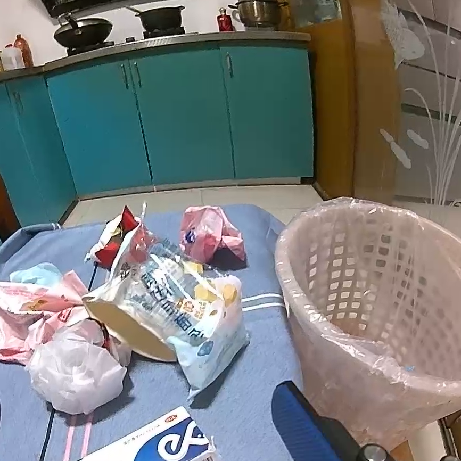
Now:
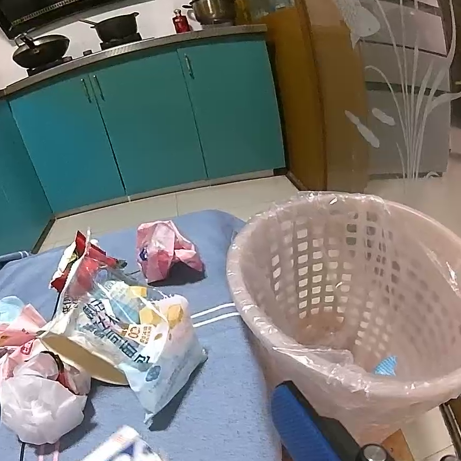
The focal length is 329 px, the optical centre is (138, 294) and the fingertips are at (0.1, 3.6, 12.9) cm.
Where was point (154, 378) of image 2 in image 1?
[206, 353]
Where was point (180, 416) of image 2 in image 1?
[221, 396]
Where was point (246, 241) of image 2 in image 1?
[292, 236]
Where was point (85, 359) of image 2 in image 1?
[130, 330]
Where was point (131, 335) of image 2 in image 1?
[185, 308]
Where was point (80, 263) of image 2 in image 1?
[134, 234]
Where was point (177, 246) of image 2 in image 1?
[224, 232]
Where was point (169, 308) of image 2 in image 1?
[224, 287]
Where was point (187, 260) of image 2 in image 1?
[232, 246]
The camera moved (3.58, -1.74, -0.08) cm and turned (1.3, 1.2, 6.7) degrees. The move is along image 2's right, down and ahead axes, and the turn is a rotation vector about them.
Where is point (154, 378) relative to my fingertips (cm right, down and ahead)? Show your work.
In image 1: (206, 353)
Lens distortion: small
Without the rotation = (206, 353) rotated by (-1.3, -1.2, -6.7) degrees = (206, 352)
Parallax in x = 206 − 154 = 52 px
Pixels from centre = 206 − 138 = 68 px
Depth = (focal length × move right − pixels from centre × move ahead) ÷ parallax = (329 × 3.58 − 68 × (-0.08)) ÷ 52 = (1177.82 − (-5.44)) ÷ 52 = 1183.26 ÷ 52 = 22.8 cm
Right of the camera ≈ 1.1 cm
Down from the camera ≈ 6.0 cm
Offset = (right, down, depth) − fingertips = (1.1, 6.0, 22.8) − (0.1, 3.6, 12.9) = (1.0, 2.4, 9.9) cm
Between the fingers? no
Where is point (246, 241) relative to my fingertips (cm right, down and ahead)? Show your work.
In image 1: (292, 236)
Lens distortion: too large to triangulate
Estimated depth ≈ 30.7 cm
Right of the camera ≈ 10.5 cm
Down from the camera ≈ -5.1 cm
Offset = (right, down, depth) − fingertips = (10.5, -5.1, 30.7) − (0.1, 3.6, 12.9) = (10.4, -8.7, 17.8) cm
Between the fingers? no
